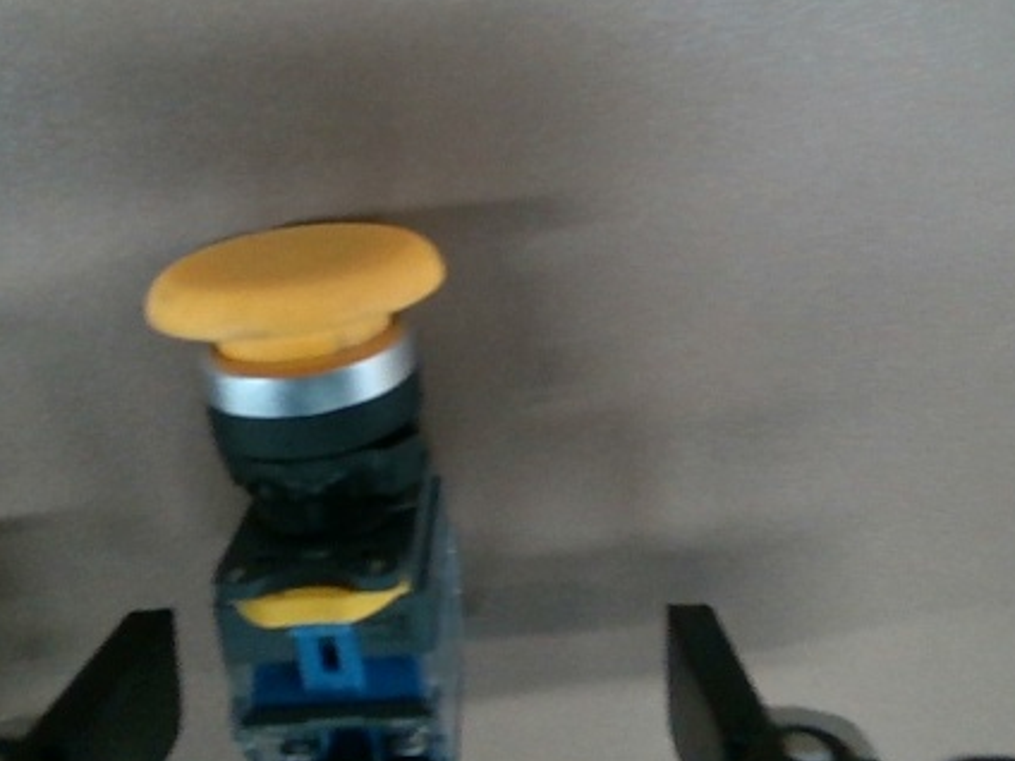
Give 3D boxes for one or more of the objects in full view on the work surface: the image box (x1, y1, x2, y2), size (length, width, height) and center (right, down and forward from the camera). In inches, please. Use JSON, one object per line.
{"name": "yellow push button switch", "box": [146, 223, 445, 366], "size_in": [1.5, 0.6, 1.0], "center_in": [-1.1, -0.5, 5.1]}

